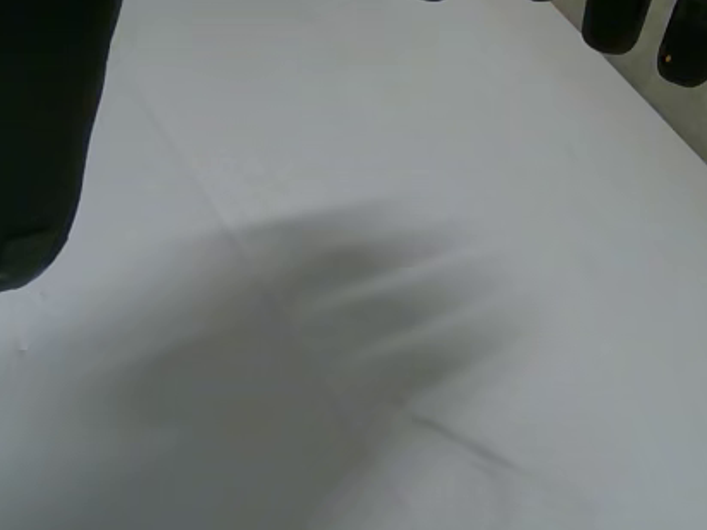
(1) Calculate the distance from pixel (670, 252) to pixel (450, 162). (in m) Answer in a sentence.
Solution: Between pixel (670, 252) and pixel (450, 162), the distance is 0.179 metres.
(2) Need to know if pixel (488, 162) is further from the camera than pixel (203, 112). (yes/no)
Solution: Yes
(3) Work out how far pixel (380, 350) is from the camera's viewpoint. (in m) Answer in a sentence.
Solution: Pixel (380, 350) lies at roughly 0.242 metres from the camera.
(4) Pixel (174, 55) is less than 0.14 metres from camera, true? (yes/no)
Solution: No
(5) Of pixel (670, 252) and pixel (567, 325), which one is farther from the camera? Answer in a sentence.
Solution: Depth comparison of pixel (567, 325) and pixel (670, 252): the farther is pixel (670, 252).
